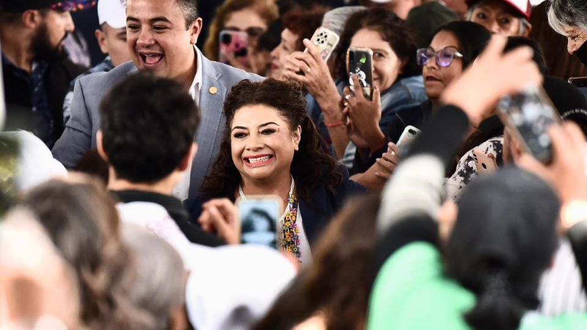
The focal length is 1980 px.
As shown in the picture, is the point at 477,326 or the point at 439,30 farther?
the point at 439,30

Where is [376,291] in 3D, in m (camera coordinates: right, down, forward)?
(0.14, 0.22, 3.38)

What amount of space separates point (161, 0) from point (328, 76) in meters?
1.18

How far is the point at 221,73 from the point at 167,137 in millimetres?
3569

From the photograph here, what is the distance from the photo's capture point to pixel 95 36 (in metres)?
10.9

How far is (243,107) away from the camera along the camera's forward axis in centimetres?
724

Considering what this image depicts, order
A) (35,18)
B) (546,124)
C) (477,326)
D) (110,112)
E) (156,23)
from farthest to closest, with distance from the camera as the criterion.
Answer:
(35,18)
(156,23)
(110,112)
(546,124)
(477,326)

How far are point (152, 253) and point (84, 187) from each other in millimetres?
224

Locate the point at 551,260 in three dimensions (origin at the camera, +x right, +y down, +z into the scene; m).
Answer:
(0.42, 0.16, 3.23)

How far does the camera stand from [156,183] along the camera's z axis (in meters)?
4.63

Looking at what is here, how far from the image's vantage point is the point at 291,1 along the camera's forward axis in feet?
38.1

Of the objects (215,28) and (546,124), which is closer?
(546,124)

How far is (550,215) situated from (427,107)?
5.67m

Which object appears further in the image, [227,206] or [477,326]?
[227,206]

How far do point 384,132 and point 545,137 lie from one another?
208 inches

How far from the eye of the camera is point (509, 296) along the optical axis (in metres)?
3.01

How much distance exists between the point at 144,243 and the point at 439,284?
2.93 feet

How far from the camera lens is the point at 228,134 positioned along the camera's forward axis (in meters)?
7.48

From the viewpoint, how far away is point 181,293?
404 cm

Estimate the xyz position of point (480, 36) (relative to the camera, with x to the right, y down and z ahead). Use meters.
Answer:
(0.81, -0.56, 8.59)

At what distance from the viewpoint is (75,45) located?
416 inches

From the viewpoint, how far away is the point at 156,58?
798cm

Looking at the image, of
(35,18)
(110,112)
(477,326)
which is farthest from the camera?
(35,18)
